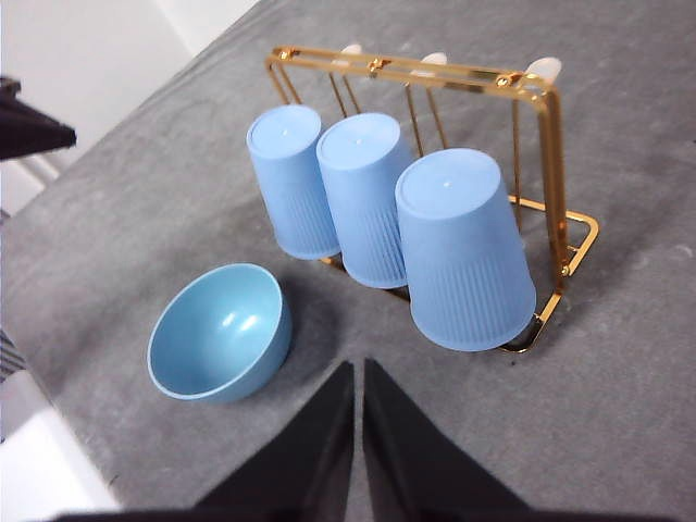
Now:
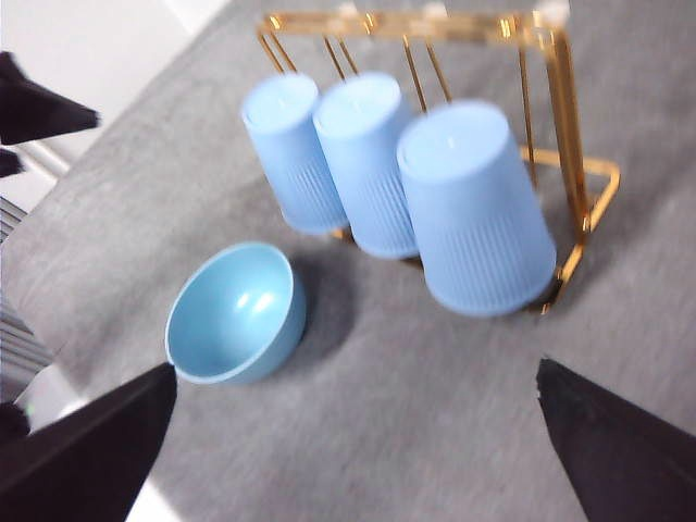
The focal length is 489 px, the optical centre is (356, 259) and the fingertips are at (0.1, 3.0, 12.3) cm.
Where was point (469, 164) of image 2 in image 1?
[462, 206]
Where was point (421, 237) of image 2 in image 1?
[411, 271]
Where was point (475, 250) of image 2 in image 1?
[461, 288]
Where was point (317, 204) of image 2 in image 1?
[310, 231]
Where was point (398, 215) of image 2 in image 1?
[390, 248]
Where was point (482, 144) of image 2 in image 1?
[475, 188]
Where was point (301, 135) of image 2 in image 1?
[301, 163]
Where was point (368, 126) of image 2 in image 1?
[367, 161]
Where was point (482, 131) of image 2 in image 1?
[476, 175]
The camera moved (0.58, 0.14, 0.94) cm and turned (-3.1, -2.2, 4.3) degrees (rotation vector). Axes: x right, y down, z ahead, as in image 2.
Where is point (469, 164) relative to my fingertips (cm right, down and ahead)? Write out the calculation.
In image 1: (462, 206)
Lens distortion: small
Corrected for the turn = (462, 206) rotated by (3.1, 2.2, -4.3) degrees = (477, 170)
Parallax in x = 477 - 469 = 8 px, too small to triangulate
Estimated depth ~ 23.0 cm
Right of the camera = (x - centre x) * depth / focal length = (469 - 356) * 23.0 / 489 = 5.3 cm
Down from the camera = (y - centre y) * depth / focal length = (164 - 259) * 23.0 / 489 = -4.5 cm
From the fingertips = (right, down, depth) - fingertips = (5.3, -4.5, 23.0) - (0.1, 3.0, 12.3) = (5.2, -7.5, 10.7) cm
Is that point where the fingertips would close? no
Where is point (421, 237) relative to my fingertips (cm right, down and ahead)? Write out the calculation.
In image 1: (411, 271)
Lens distortion: small
Corrected for the turn = (411, 271) rotated by (3.1, 2.2, -4.3) degrees = (430, 240)
Parallax in x = 430 - 421 = 9 px, too small to triangulate
Estimated depth ~ 27.1 cm
Right of the camera = (x - centre x) * depth / focal length = (421 - 356) * 27.1 / 489 = 3.6 cm
Down from the camera = (y - centre y) * depth / focal length = (237 - 259) * 27.1 / 489 = -1.2 cm
From the fingertips = (right, down, depth) - fingertips = (3.6, -1.2, 27.1) - (0.1, 3.0, 12.3) = (3.5, -4.2, 14.8) cm
Is that point where the fingertips would close? no
